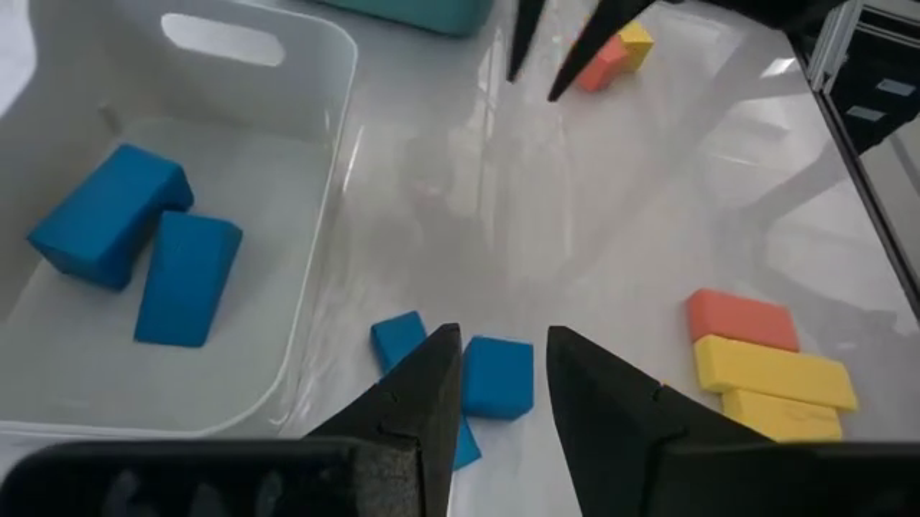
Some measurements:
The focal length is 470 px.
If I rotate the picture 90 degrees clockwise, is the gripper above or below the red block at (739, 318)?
Above.
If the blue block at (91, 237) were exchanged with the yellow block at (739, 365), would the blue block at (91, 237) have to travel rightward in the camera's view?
Yes.
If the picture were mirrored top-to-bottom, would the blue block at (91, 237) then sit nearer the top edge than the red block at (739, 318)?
No.
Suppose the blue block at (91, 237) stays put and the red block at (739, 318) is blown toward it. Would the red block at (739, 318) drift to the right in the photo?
No.
